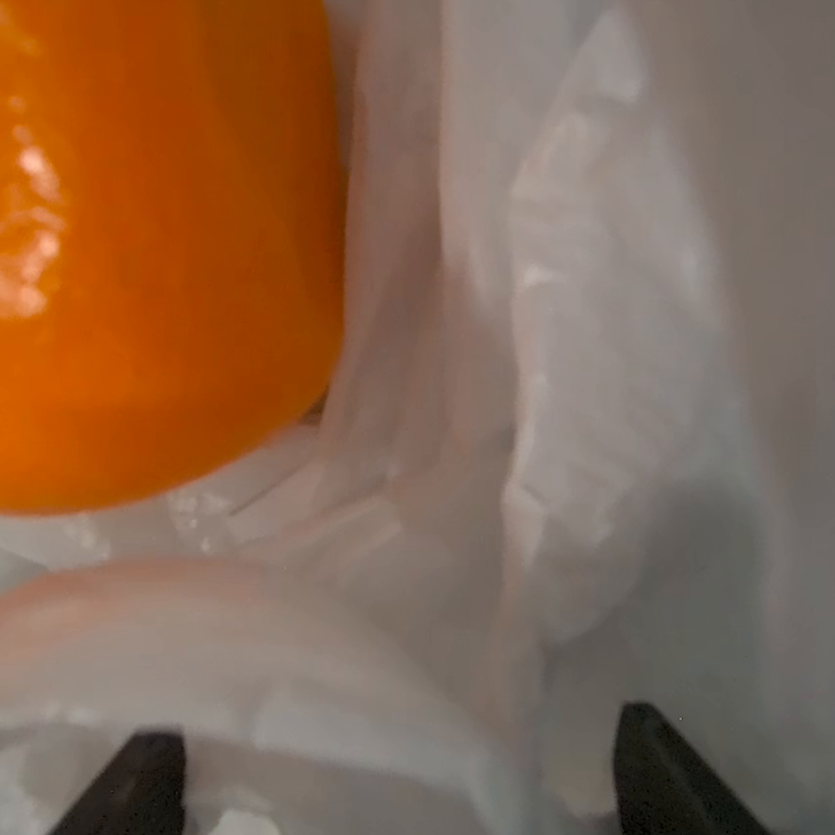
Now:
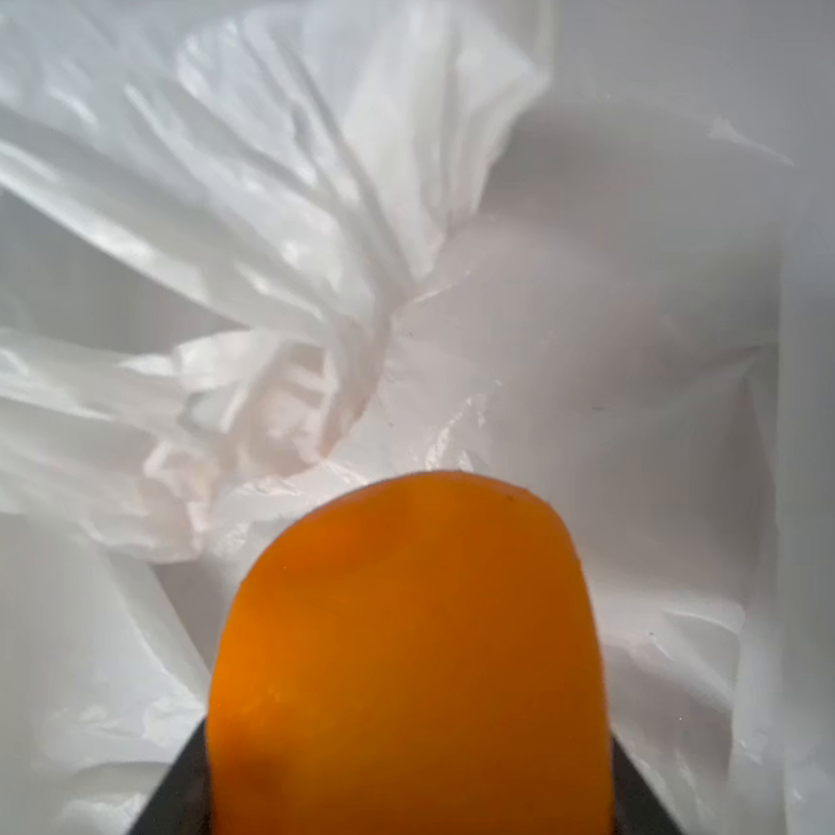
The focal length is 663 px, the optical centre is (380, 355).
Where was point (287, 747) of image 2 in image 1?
moved
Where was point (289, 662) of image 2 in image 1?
moved
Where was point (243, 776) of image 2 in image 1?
moved
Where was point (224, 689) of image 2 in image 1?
moved
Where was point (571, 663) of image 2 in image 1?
moved
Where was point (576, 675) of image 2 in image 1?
moved
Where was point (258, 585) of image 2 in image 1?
moved
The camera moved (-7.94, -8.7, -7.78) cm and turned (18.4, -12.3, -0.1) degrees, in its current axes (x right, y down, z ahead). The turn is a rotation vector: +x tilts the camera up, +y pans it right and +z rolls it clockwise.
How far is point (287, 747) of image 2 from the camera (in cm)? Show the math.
In image 1: it moved, so can't triangulate
Depth ≈ 8.0 cm
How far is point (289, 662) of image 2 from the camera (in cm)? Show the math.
In image 1: it moved, so can't triangulate
Depth ≈ 8.4 cm
